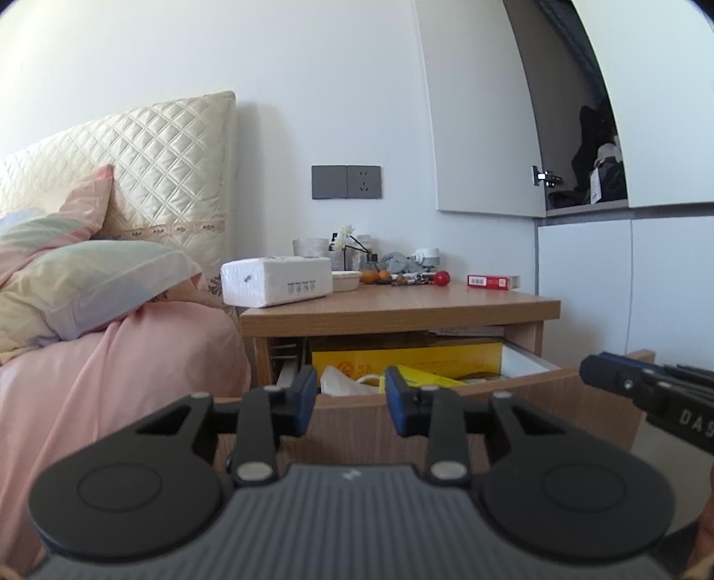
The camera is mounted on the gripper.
Query: Checking: how far is the point at 328,111 from my camera right now?
Result: 76.1 cm
Query: Which has the larger distance to the camera, the point at 379,451 or the point at 371,153?
Result: The point at 371,153
Query: Find the depth of the point at 226,498.
Result: 5.2 cm
Query: How far do you reckon the point at 328,111 is from the point at 363,234?
Result: 34.3 cm
